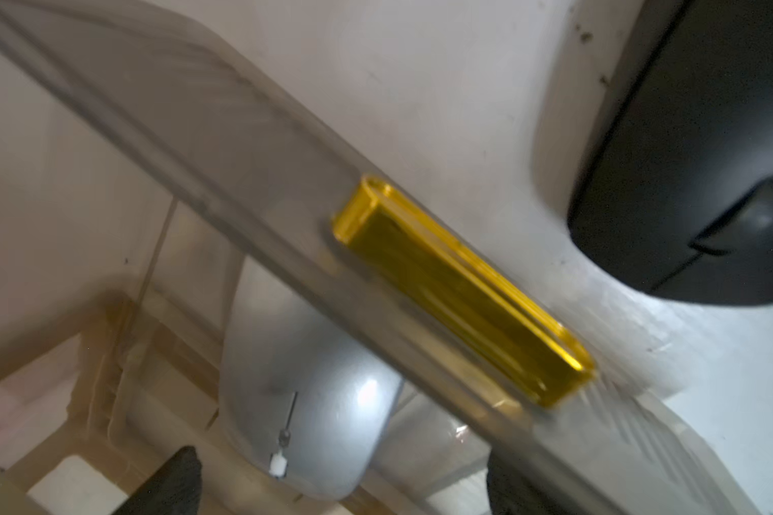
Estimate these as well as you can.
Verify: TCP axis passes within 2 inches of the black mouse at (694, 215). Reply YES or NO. NO.
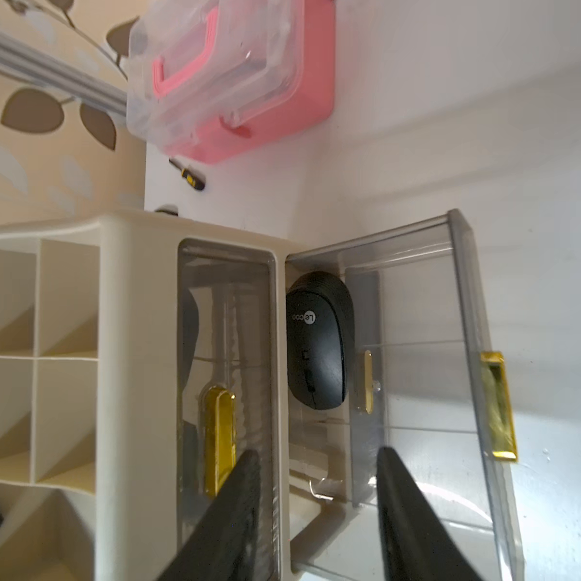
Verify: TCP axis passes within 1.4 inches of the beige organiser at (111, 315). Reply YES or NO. NO.
